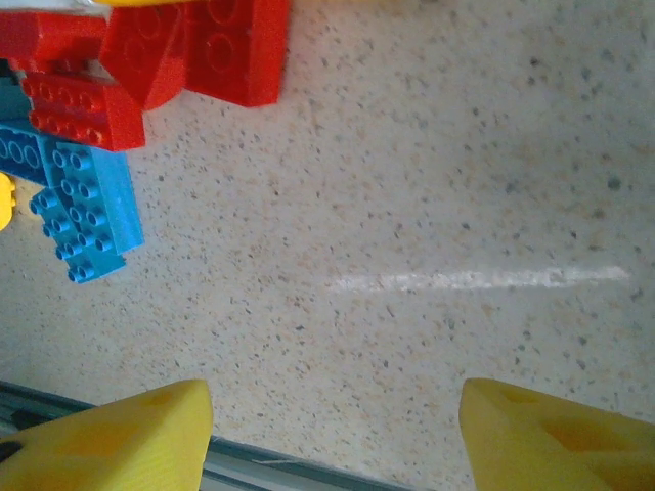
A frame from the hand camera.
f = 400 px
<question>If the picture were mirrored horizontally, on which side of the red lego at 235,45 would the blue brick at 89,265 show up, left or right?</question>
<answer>right</answer>
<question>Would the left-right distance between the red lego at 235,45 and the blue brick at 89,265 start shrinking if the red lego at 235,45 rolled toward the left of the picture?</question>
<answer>yes</answer>
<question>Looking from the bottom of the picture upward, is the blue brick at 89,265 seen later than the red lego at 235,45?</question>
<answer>no</answer>
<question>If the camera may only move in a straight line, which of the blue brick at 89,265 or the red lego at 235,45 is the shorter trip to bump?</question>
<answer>the red lego</answer>
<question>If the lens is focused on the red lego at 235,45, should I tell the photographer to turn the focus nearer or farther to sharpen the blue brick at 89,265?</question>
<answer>farther</answer>
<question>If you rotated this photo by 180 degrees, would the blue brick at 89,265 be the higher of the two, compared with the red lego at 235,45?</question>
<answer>yes</answer>
